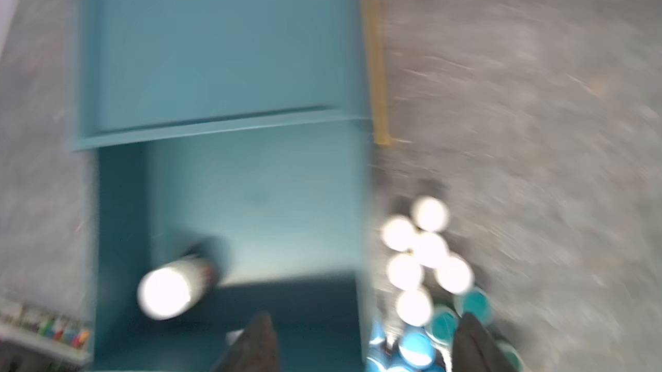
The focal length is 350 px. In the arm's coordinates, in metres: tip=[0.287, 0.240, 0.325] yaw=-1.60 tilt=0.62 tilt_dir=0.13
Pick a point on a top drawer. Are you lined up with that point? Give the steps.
Top drawer: pixel (222, 19)
Going straight down, the gripper lands at: (390, 232)
Error right in the image ≈ -0.099 m
Error up in the image ≈ 0.135 m
Image right, in the arm's axes = (cos(yaw), sin(yaw)) = (cos(-1.60), sin(-1.60)) = (-0.029, -1.000)
Image up, in the arm's axes = (-sin(yaw), cos(yaw)) = (1.000, -0.029)
Move = error right × image right + error up × image up = -0.099 × (-0.029, -1.000) + 0.135 × (1.000, -0.029) = (0.138, 0.095) m
New position = tip + move = (0.287, 0.240) + (0.138, 0.095) = (0.425, 0.335) m
Distance to move = √(0.138² + 0.095²) = 0.168 m
Lined up (within 0.02 m)? 0.168 ≥ 0.02, so no
